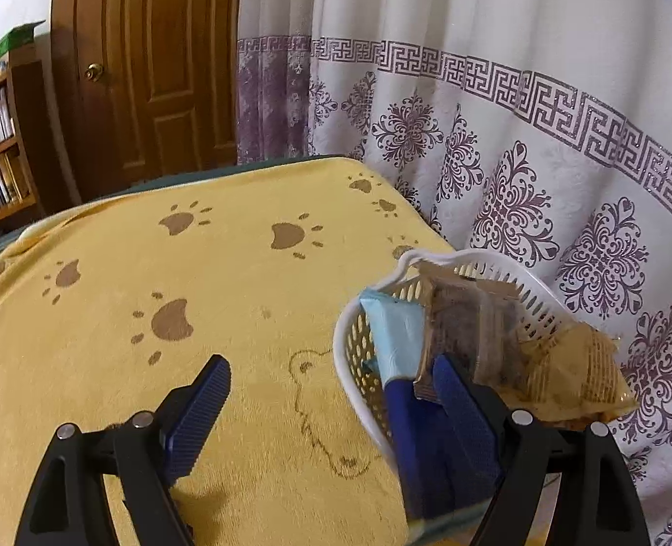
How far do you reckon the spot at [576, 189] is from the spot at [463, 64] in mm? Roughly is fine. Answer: 275
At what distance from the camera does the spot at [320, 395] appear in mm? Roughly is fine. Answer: 193
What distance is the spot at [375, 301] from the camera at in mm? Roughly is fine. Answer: 154
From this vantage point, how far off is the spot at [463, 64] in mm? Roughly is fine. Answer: 332
